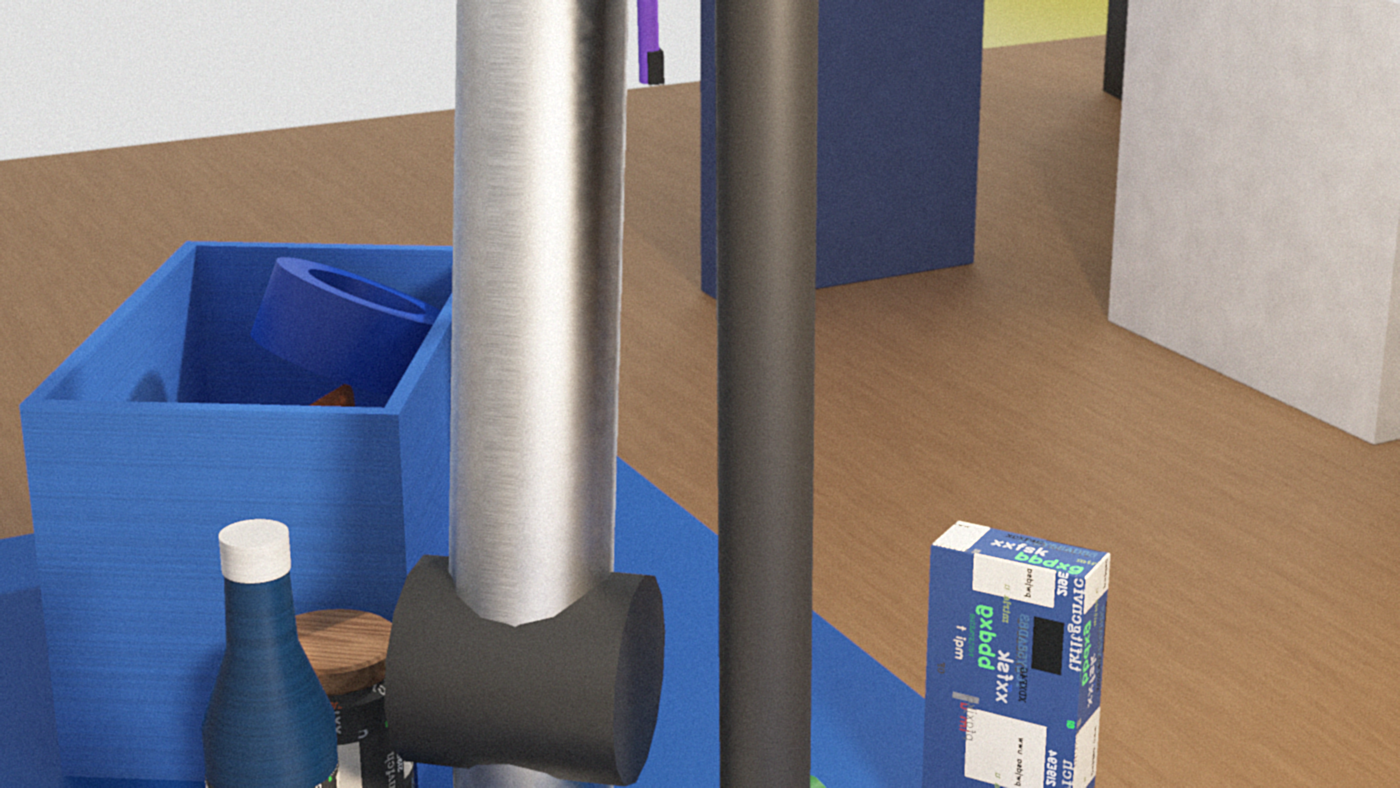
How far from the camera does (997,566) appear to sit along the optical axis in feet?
3.633

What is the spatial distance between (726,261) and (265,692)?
11.49 inches

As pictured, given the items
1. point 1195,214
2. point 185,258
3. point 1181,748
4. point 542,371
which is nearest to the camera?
point 542,371

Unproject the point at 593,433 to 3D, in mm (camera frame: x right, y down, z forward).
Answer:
(-49, 18, 1029)

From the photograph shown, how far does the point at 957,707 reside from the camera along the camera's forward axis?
1.145 m

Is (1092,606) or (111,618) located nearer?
(1092,606)

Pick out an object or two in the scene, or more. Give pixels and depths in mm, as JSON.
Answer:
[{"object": "bottle", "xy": [265, 676], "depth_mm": 990}]

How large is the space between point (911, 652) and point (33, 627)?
1739 mm

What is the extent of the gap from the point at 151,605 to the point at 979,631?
0.441 metres

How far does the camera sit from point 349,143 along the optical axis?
5.618 m

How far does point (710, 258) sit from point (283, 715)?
3.446 metres

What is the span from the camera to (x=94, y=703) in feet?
4.024

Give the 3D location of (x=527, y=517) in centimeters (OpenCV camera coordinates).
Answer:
(-7.9, 5.6, 102.4)

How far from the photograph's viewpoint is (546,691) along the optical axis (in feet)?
3.359

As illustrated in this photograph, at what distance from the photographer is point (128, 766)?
1239 millimetres

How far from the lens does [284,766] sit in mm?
995

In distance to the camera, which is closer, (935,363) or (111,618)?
(111,618)

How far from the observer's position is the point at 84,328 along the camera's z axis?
168.13 inches
